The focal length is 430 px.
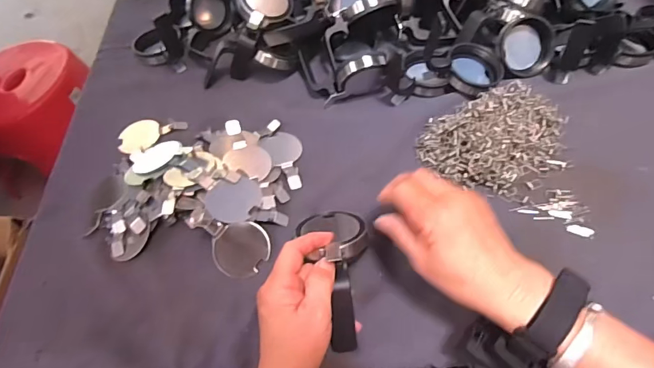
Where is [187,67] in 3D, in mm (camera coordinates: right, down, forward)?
(-201, -167, 612)

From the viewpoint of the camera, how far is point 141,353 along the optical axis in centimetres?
38.2

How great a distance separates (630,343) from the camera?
10.89 inches

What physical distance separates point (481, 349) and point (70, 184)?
1.483 ft

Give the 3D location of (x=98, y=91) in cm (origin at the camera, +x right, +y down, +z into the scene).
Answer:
(-31.8, -12.9, 59.1)

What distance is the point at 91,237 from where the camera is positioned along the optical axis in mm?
454

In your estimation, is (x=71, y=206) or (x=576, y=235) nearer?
(x=576, y=235)

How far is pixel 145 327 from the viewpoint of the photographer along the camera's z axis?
1.292 feet

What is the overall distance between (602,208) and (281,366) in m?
0.346

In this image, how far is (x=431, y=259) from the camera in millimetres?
318

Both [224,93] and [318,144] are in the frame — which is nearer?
[318,144]

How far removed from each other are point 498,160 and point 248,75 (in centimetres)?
34.3

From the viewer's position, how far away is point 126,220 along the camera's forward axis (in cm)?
45.1

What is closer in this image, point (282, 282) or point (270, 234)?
point (282, 282)

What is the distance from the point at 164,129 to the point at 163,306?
0.229 meters

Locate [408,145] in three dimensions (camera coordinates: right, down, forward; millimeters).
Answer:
(96, -46, 502)

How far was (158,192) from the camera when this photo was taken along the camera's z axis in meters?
0.462

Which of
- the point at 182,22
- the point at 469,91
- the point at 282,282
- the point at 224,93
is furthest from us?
the point at 182,22

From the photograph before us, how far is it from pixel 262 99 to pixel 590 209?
15.77 inches

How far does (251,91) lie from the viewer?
0.574 m

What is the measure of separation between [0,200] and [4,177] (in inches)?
2.28

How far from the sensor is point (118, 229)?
44.9 centimetres

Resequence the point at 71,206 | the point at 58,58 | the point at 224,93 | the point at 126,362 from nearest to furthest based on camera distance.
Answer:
the point at 126,362
the point at 71,206
the point at 224,93
the point at 58,58
